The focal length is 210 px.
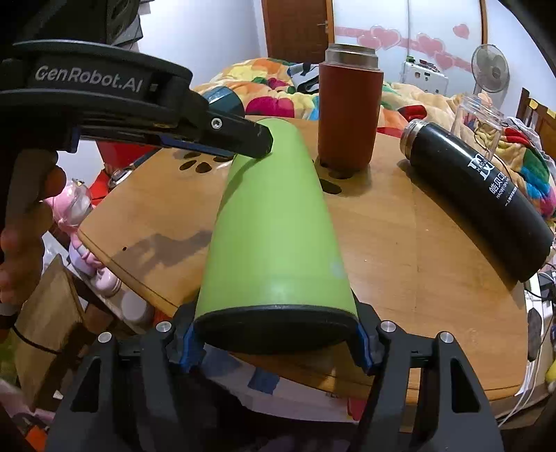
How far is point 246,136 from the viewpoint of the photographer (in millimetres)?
99

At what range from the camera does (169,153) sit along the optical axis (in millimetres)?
283

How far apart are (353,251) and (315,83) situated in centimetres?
71.0

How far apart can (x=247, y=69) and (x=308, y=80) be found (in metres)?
0.428

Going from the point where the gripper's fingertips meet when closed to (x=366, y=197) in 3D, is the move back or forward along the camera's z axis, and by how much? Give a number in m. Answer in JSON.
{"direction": "forward", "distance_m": 0.053}

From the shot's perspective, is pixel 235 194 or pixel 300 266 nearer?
pixel 300 266

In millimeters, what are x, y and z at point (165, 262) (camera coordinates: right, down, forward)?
(-84, 25, 152)

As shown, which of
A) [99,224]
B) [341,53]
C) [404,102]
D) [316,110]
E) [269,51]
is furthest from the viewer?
[269,51]

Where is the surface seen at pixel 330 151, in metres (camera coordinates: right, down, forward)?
(0.058, -0.079, 0.200)

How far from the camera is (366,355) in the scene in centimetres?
6.3

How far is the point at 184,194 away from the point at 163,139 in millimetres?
103

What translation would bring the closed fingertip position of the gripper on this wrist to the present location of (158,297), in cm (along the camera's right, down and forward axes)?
(-8.2, 1.1, 0.4)

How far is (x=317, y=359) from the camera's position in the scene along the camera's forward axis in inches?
3.96

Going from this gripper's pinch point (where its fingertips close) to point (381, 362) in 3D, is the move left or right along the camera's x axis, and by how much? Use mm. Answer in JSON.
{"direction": "right", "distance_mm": 37}

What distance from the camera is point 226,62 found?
163.8 cm

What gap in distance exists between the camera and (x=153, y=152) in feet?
1.627

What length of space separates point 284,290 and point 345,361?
0.237 feet

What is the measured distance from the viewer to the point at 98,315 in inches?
19.85

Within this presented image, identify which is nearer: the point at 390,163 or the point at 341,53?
the point at 341,53

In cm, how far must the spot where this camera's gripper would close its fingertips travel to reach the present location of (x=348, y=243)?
6.4

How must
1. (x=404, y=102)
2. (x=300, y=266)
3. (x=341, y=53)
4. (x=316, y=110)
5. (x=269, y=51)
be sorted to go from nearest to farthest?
(x=300, y=266), (x=341, y=53), (x=316, y=110), (x=404, y=102), (x=269, y=51)

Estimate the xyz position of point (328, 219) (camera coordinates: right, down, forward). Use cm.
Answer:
(2.7, -0.6, 10.2)

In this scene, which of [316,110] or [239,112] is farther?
[316,110]

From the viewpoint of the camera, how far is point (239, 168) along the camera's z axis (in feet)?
0.395

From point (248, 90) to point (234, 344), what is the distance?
0.624 m

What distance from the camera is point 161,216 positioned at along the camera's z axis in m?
0.188

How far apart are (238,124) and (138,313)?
354 mm
